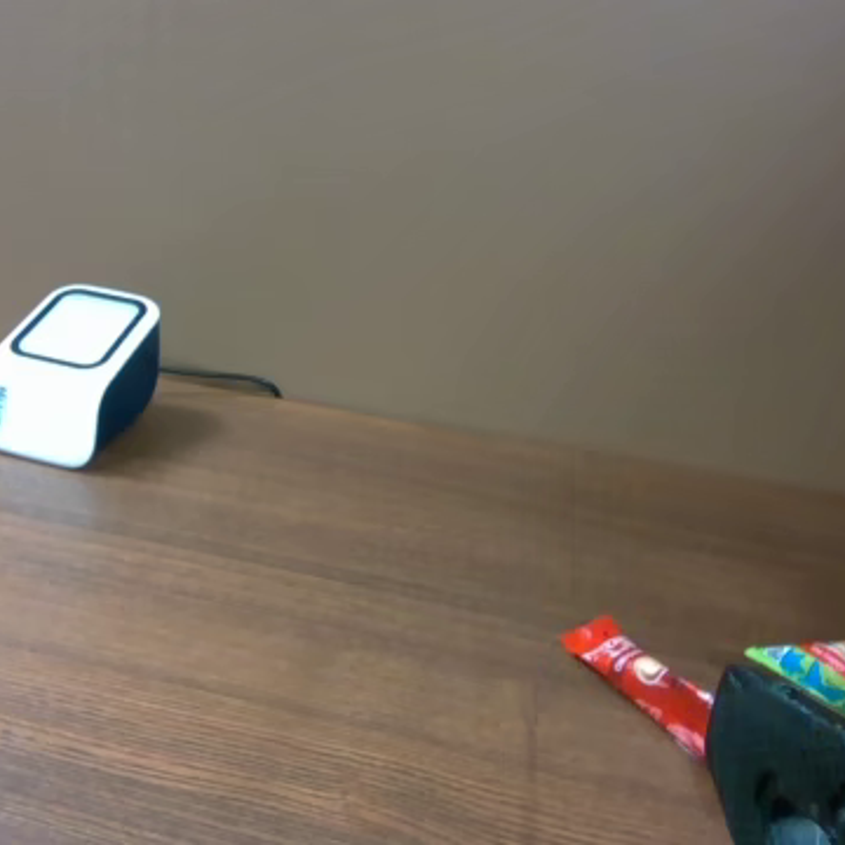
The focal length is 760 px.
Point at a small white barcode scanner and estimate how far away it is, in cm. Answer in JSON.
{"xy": [64, 388], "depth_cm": 47.8}
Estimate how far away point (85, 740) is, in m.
0.311
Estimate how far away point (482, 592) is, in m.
0.434
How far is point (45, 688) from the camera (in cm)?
33.2
